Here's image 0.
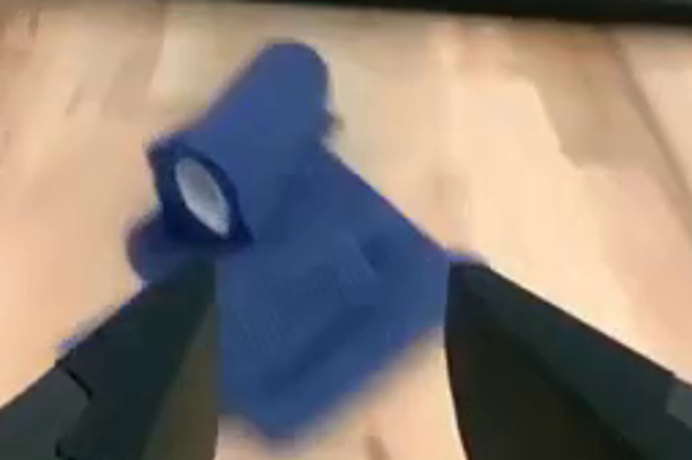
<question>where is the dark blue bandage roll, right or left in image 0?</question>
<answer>Left.</answer>
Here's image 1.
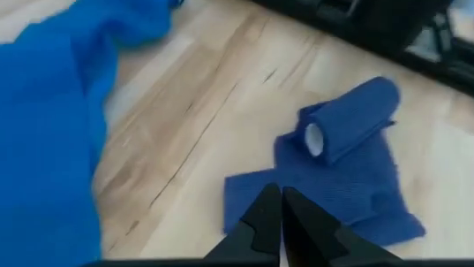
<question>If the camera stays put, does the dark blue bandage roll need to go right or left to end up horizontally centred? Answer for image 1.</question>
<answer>Left.</answer>
